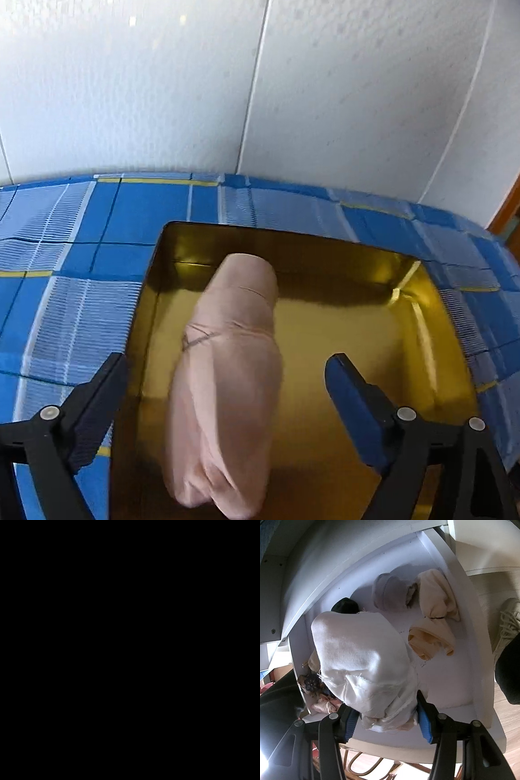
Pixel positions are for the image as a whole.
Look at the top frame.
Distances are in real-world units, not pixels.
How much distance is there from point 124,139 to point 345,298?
373mm

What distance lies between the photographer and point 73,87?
272 mm

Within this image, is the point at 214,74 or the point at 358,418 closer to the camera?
the point at 358,418

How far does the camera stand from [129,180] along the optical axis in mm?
334

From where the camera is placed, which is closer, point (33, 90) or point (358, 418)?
point (358, 418)

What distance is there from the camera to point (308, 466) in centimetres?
16.2

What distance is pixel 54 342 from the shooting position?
0.594ft

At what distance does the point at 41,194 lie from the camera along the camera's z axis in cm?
30.6

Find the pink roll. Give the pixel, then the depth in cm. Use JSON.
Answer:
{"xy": [229, 369], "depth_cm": 13.9}

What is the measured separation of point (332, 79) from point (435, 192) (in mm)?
358

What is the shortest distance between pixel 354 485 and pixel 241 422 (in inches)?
5.04

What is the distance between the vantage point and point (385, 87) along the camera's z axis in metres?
0.35

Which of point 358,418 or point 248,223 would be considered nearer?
point 358,418

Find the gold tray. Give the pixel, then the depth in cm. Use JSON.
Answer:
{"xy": [387, 324], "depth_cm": 27.0}

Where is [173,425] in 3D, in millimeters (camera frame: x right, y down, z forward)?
(-44, 88, 124)

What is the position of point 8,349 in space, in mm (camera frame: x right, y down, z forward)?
(-224, 77, 163)

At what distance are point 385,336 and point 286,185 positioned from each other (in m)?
0.25

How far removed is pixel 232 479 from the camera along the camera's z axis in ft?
0.34

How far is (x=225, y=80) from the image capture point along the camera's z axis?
32.8cm
